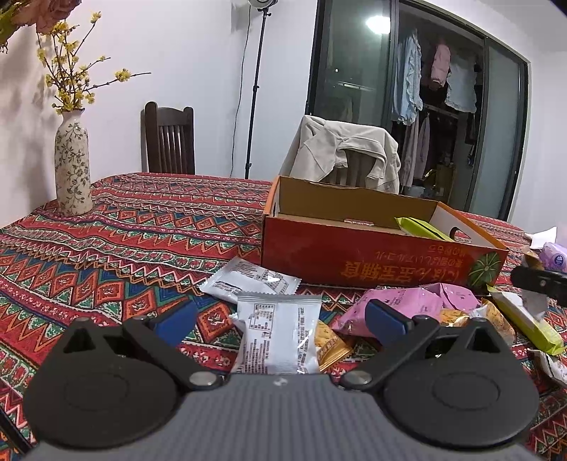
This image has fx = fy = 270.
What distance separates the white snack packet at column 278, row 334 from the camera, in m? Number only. 0.17
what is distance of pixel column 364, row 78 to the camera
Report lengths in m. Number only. 1.82
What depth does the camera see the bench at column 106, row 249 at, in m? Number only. 0.29
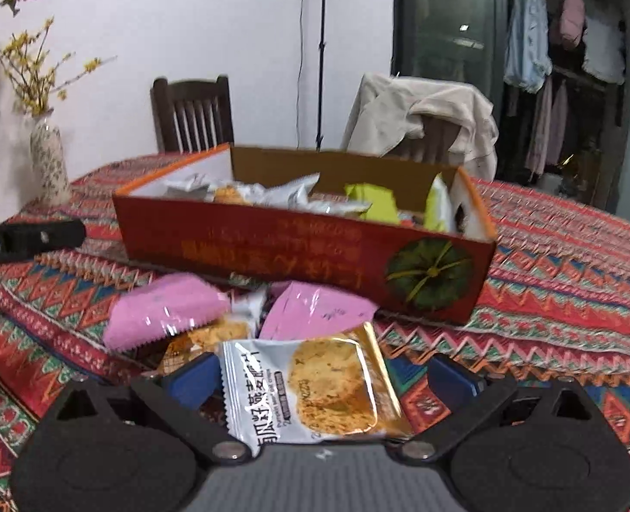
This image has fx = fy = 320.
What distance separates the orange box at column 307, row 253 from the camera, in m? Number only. 0.22
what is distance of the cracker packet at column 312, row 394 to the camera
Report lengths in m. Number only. 0.12
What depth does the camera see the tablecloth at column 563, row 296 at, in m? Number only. 0.24
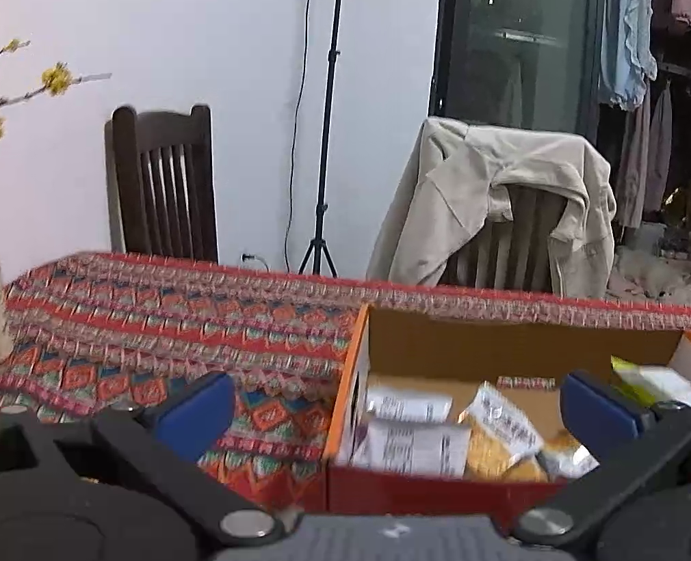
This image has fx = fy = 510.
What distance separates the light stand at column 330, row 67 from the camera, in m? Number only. 1.73
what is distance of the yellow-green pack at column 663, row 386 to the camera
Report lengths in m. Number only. 0.32
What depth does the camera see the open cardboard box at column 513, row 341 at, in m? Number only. 0.45
